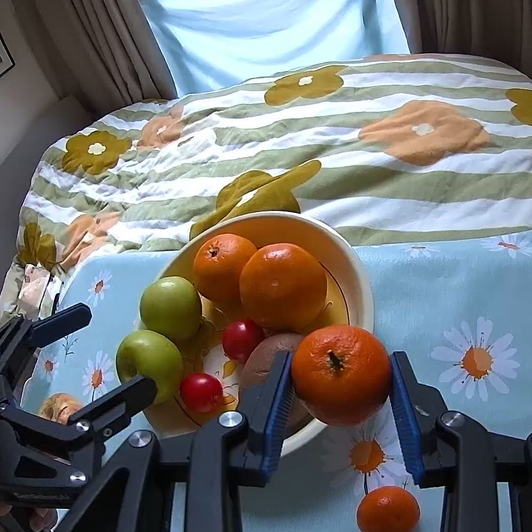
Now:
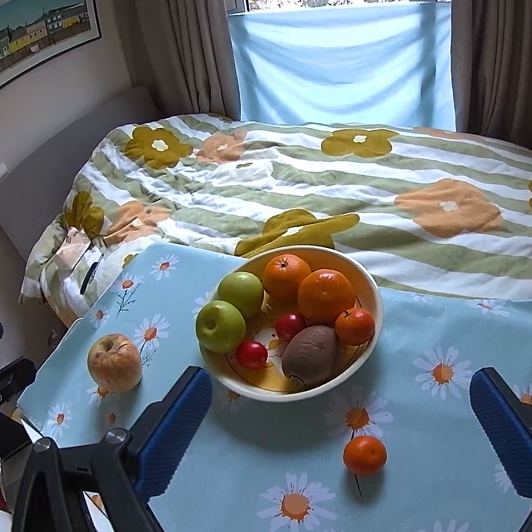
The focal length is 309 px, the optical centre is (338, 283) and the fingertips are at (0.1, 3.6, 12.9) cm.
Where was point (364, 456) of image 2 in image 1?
[389, 522]
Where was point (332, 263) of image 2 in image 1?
[284, 233]
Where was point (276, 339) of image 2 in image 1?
[230, 361]
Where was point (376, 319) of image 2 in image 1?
[362, 299]
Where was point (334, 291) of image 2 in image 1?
[289, 277]
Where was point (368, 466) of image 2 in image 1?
out of view
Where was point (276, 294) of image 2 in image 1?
[215, 295]
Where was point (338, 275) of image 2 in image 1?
[292, 250]
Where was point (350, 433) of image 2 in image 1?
[362, 479]
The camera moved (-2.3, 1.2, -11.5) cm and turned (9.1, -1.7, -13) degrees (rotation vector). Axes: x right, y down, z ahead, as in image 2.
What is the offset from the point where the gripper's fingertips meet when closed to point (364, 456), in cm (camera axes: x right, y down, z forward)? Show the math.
Match in image 1: (389, 522)
Lens distortion: too large to triangulate
Estimated depth ≈ 22.0 cm
Right of the camera ≈ 2.1 cm
Down from the camera ≈ 14.0 cm
Offset = (right, down, depth) - fingertips = (2.1, 14.0, 22.0) - (0.1, 3.6, 12.9) = (2.0, 10.4, 9.1) cm
Is that point where the fingertips would close? no
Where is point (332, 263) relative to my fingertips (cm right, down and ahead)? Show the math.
Match in image 1: (284, 233)
Lens distortion: small
Corrected for the turn = (284, 233) rotated by (-9.1, 1.7, 13) degrees = (301, 273)
Disparity in x = 301 - 332 = -31 px
Pixels from centre = 301 - 338 = -37 px
Depth = (focal length × move right - pixels from centre × move ahead) / disparity = (309 × (-2.3) - (-37) × (-11.5)) / (-31) = (-710.7 - 425.5) / (-31) = -1136.2 / (-31) = 36.7 cm
Right of the camera = (x - centre x) × depth / focal length = (332 - 338) × 36.7 / 309 = -0.7 cm
Down from the camera = (y - centre y) × depth / focal length = (263 - 283) × 36.7 / 309 = -2.4 cm
Offset = (right, down, depth) - fingertips = (-0.7, -2.4, 36.7) - (0.1, 3.6, 12.9) = (-0.8, -6.0, 23.8) cm
Is that point where the fingertips would close? no
